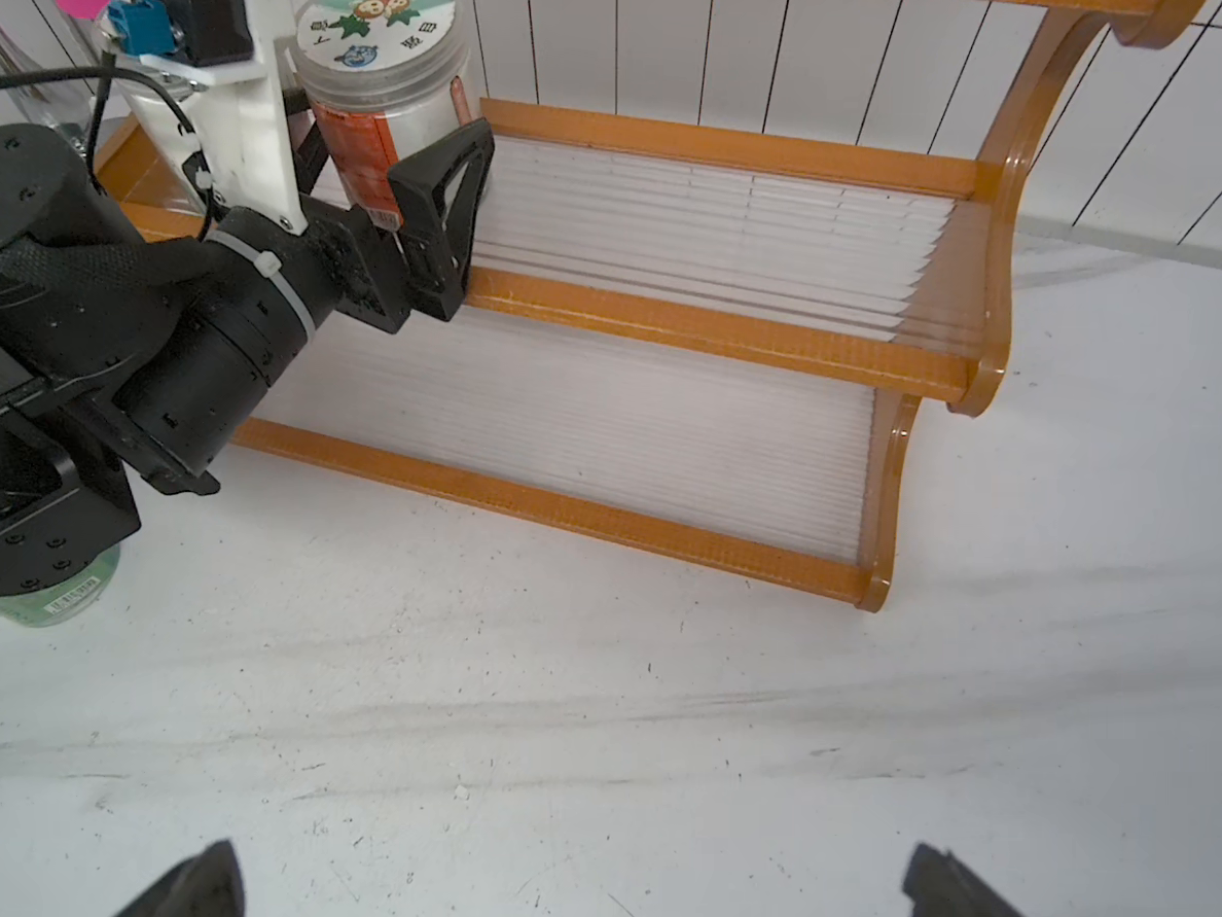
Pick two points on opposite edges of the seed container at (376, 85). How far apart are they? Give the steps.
True size ≈ 7.1 cm
Edges: (319, 124), (463, 66)
Size in the image = √((463 - 319)² + (124 - 66)²) = 155 px
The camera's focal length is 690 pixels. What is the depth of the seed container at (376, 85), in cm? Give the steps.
Distance = focal length × true size / size in the image = 690 × 7.1 / 155 = 31.6 cm
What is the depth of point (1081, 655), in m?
0.40
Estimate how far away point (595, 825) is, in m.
0.38
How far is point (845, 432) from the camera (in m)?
0.48
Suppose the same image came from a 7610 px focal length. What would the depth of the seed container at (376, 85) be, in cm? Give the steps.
Distance = focal length × true size / size in the image = 7610 × 7.1 / 155 = 348.6 cm
